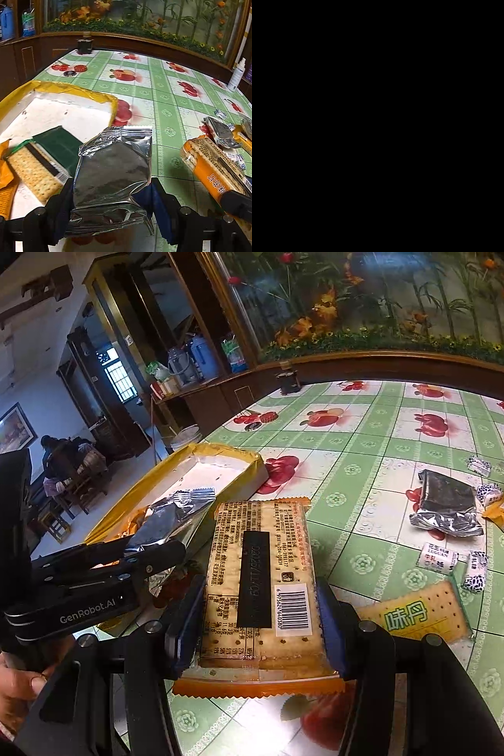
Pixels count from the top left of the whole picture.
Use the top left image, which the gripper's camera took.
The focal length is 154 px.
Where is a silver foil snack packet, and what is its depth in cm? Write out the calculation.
Position in the image: (114, 174)
Edge pixels: (73, 181), (151, 180)
Size in pixels = sqrt((151 - 73)**2 + (181 - 180)**2) = 78 px
Real size ~ 5.7 cm
Depth = focal length * real size / size in pixels = 154 * 5.7 / 78 = 11.3 cm
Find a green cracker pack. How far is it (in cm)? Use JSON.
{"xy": [37, 169], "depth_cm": 16.9}
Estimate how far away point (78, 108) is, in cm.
28.0
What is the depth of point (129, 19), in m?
0.976
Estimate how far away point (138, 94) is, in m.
0.345
